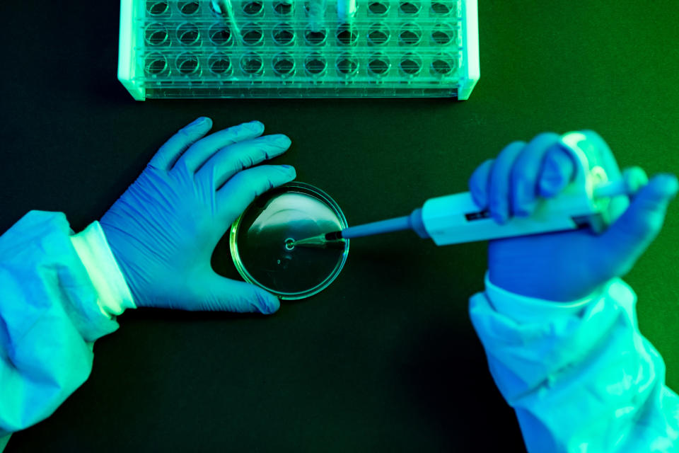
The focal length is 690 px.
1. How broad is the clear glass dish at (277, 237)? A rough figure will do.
Looks like 0.09 m.
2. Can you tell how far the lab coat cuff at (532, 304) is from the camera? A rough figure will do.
About 0.45 m from the camera.
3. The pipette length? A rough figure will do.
It's 0.22 m long.
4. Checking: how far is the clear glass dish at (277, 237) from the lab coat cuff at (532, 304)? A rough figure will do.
Around 0.20 m, point to point.
